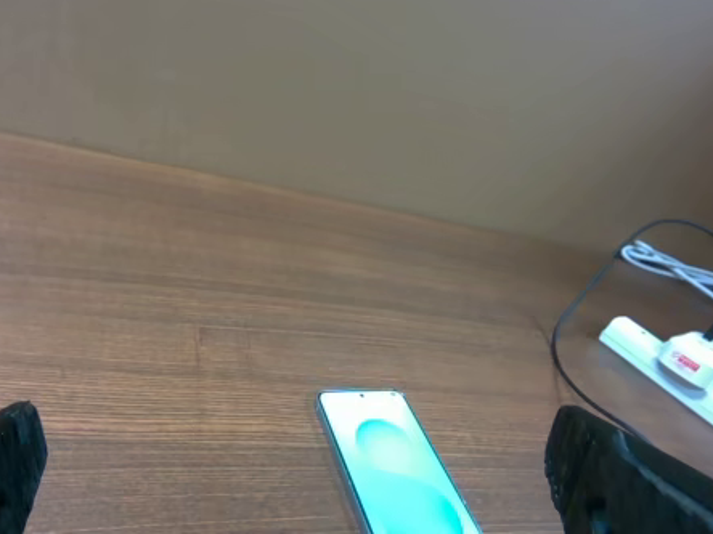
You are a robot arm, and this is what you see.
- the phone lateral offset from jaws: 62 millimetres right
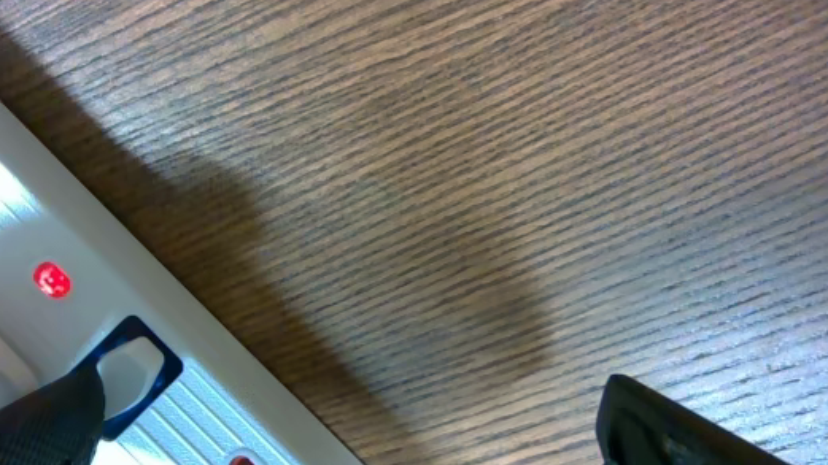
- the red light at <50, 276> lateral offset from jaws: 58 millimetres left
